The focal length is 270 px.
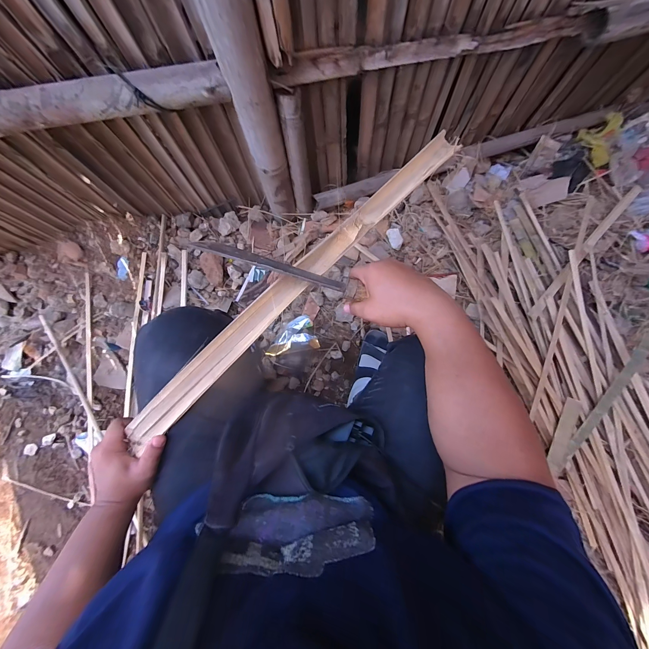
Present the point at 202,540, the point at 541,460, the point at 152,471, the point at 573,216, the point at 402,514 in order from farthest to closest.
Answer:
the point at 573,216 → the point at 152,471 → the point at 402,514 → the point at 541,460 → the point at 202,540

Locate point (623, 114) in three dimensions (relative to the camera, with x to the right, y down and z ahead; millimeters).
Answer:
(883, -619, 811)

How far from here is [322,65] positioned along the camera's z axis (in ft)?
1.637

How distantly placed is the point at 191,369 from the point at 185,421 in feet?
0.236

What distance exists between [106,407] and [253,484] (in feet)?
2.404

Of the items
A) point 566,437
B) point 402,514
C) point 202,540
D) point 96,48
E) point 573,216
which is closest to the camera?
point 202,540

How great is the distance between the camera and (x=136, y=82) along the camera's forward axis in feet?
1.454

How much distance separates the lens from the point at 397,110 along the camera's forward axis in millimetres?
640

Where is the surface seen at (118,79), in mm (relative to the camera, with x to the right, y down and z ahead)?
(-328, -391, 438)

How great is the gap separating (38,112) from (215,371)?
50.4cm

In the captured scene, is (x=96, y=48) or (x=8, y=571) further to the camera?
(x=8, y=571)

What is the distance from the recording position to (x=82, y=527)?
1.157ft

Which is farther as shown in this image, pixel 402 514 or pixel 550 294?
pixel 550 294

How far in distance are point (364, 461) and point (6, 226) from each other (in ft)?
3.320

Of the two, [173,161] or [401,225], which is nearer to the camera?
[173,161]

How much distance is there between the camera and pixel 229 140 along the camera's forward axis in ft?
2.035

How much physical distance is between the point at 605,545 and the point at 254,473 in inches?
36.62

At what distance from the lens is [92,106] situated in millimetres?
451

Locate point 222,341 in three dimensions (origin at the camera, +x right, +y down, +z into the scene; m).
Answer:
(-0.144, 0.024, 0.388)

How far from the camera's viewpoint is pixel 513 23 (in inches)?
20.92

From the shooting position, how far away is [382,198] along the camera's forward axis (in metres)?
0.400

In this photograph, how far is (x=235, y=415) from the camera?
380mm

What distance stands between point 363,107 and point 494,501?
0.741 m
